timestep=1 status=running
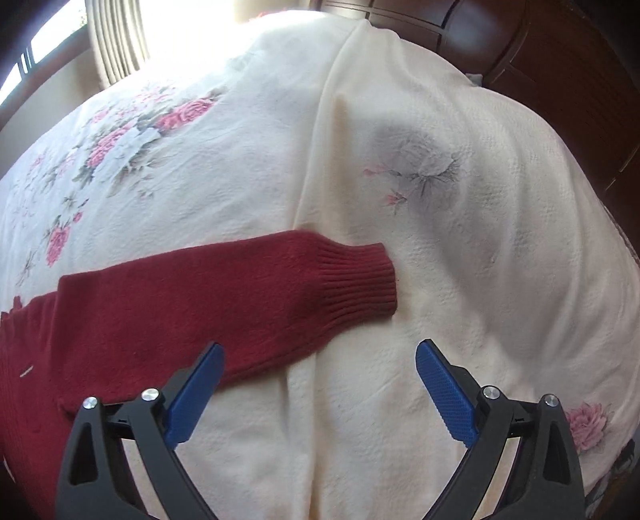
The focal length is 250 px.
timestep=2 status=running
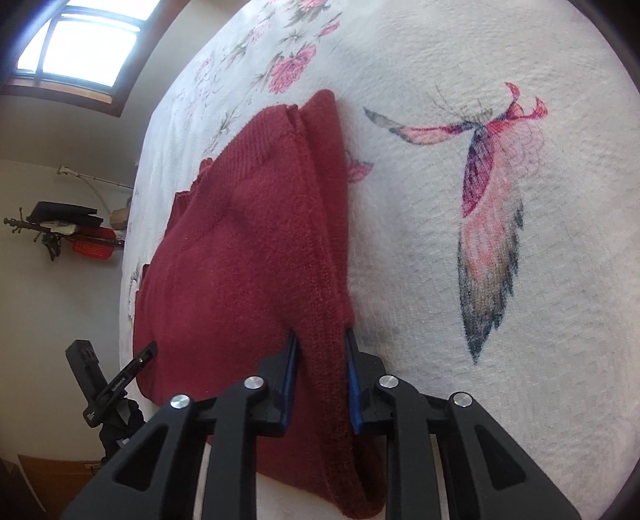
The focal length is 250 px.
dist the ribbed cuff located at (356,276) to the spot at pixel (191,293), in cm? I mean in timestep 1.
13.8
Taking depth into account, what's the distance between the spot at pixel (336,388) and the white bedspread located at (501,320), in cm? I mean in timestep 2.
7.3
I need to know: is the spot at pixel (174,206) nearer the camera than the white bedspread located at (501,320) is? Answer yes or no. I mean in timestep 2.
No.
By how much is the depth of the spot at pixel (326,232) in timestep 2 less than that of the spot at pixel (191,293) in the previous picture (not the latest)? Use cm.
6.7
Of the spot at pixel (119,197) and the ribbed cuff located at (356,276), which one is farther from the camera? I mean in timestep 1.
spot at pixel (119,197)
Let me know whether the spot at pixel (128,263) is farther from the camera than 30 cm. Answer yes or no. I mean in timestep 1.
No.
